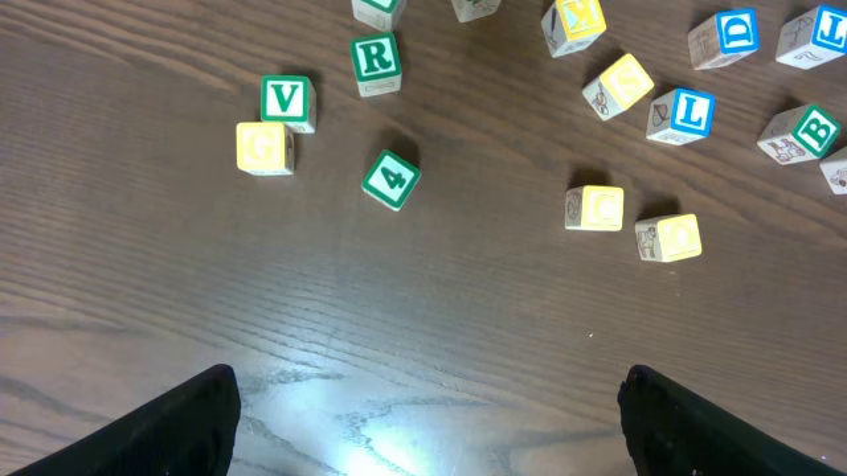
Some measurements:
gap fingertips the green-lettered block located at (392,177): 20 centimeters
